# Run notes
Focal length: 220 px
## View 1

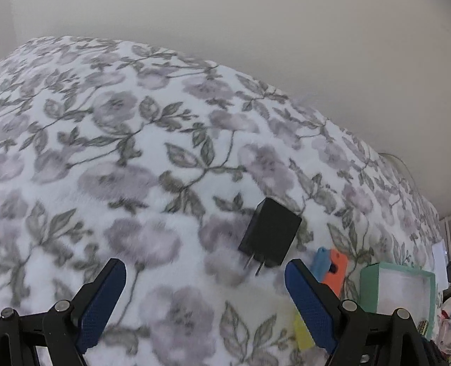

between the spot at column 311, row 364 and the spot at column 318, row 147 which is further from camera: spot at column 318, row 147
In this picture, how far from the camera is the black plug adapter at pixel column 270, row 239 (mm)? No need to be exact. 179
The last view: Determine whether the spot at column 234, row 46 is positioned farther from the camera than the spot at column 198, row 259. yes
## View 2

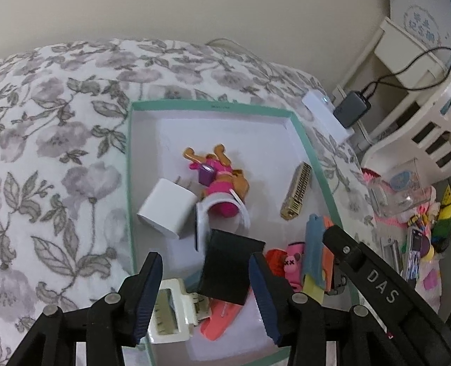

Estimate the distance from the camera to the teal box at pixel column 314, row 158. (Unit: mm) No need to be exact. 274
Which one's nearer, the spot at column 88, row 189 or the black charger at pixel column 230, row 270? black charger at pixel column 230, row 270
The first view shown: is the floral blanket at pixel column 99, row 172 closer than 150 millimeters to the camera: no
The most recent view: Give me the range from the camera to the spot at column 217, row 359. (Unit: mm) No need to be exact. 150
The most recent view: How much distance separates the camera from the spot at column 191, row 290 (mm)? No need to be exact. 158
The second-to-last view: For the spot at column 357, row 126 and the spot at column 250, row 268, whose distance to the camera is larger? spot at column 357, row 126
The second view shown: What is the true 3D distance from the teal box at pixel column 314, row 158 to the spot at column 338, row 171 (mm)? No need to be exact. 86
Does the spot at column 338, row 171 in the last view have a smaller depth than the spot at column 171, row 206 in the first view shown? no
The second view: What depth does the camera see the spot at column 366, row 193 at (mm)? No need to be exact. 327
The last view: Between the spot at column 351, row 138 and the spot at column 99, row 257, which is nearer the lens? spot at column 99, row 257
